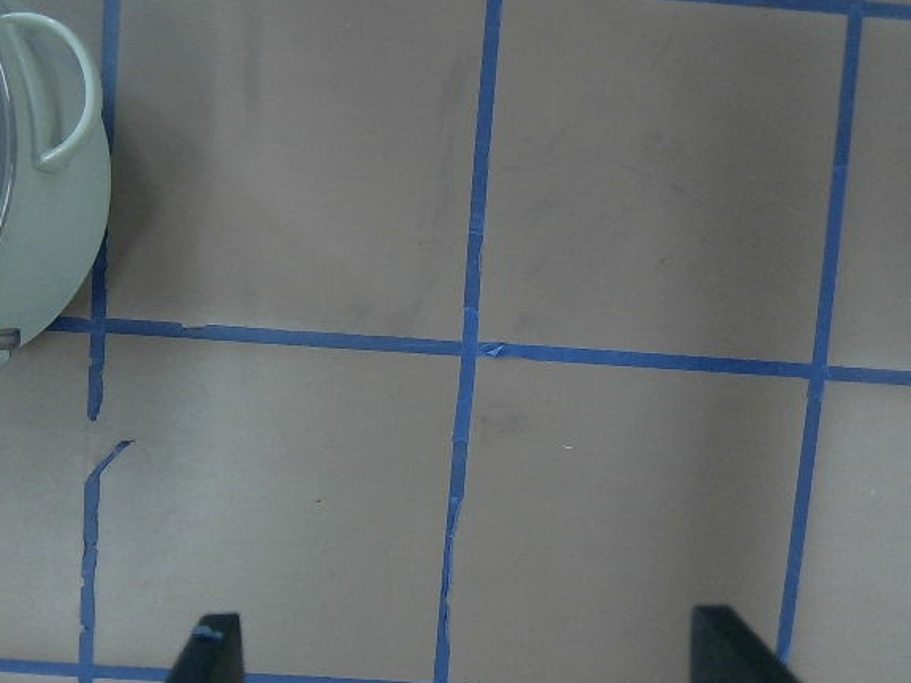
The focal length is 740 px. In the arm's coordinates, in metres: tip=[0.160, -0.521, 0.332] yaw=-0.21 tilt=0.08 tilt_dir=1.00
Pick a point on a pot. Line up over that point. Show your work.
Pot: pixel (10, 243)
Going straight down, the gripper lands at: (415, 435)
Gap right in the picture ~ -0.197 m
Gap up in the picture ~ 0.115 m
Picture right, in the arm's axes = (cos(yaw), sin(yaw)) = (cos(-0.21), sin(-0.21)) = (0.978, -0.208)
Picture up, in the arm's axes = (-sin(yaw), cos(yaw)) = (0.208, 0.978)
Move = gap right * picture right + gap up * picture up = -0.197 * (0.978, -0.208) + 0.115 * (0.208, 0.978) = (-0.169, 0.153) m
Target = tip + move = (0.160, -0.521) + (-0.169, 0.153) = (-0.009, -0.368) m
Distance to move = sqrt((-0.169)**2 + 0.153**2) = 0.228 m
Lined up before moving (within 0.02 m)? 0.228 >= 0.02, so no
